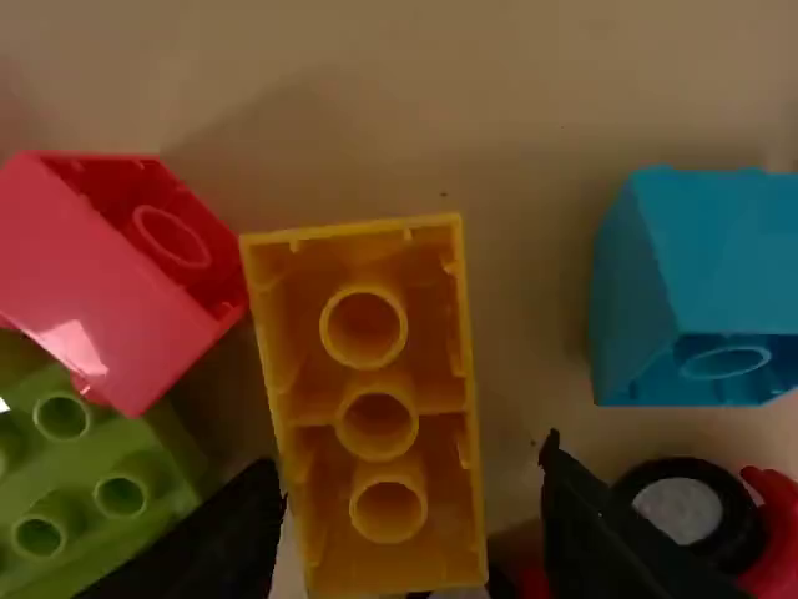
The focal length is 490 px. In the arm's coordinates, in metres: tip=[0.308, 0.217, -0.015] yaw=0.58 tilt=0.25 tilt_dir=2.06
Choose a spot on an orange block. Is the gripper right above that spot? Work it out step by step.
Orange block: at (362, 302)
Where the gripper would land: (412, 481)
Offset right in the image ~ -0.008 m
Offset up in the image ~ 0.037 m
Image right, in the arm's axes = (cos(yaw), sin(yaw)) = (cos(0.58), sin(0.58)) = (0.836, 0.548)
Image up, in the arm's axes = (-sin(yaw), cos(yaw)) = (-0.548, 0.836)
Move = offset right * image right + offset up * image up = -0.008 * (0.836, 0.548) + 0.037 * (-0.548, 0.836) = (-0.027, 0.027) m
Target = tip + move = (0.308, 0.217) + (-0.027, 0.027) = (0.281, 0.244) m
Length of the move = sqrt((-0.027)**2 + 0.027**2) = 0.038 m
Lined up (within 0.02 m)? 0.038 >= 0.02, so no
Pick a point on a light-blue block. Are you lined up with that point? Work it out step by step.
Light-blue block: at (693, 287)
Where the gripper would land: (412, 481)
Offset right in the image ~ 0.040 m
Offset up in the image ~ 0.041 m
Image right, in the arm's axes = (cos(yaw), sin(yaw)) = (cos(0.58), sin(0.58)) = (0.836, 0.548)
Image up, in the arm's axes = (-sin(yaw), cos(yaw)) = (-0.548, 0.836)
Move = offset right * image right + offset up * image up = 0.040 * (0.836, 0.548) + 0.041 * (-0.548, 0.836) = (0.011, 0.056) m
Target = tip + move = (0.308, 0.217) + (0.011, 0.056) = (0.319, 0.273) m
Length of the move = sqrt(0.011**2 + 0.056**2) = 0.057 m
Lined up (within 0.02 m)? 0.057 >= 0.02, so no
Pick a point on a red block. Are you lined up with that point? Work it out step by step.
Red block: at (122, 280)
Where the gripper would land: (412, 481)
Offset right in the image ~ -0.038 m
Offset up in the image ~ 0.044 m
Image right, in the arm's axes = (cos(yaw), sin(yaw)) = (cos(0.58), sin(0.58)) = (0.836, 0.548)
Image up, in the arm's axes = (-sin(yaw), cos(yaw)) = (-0.548, 0.836)
Move = offset right * image right + offset up * image up = -0.038 * (0.836, 0.548) + 0.044 * (-0.548, 0.836) = (-0.056, 0.016) m
Target = tip + move = (0.308, 0.217) + (-0.056, 0.016) = (0.252, 0.233) m
Length of the move = sqrt((-0.056)**2 + 0.016**2) = 0.058 m
Lined up (within 0.02 m)? 0.058 >= 0.02, so no
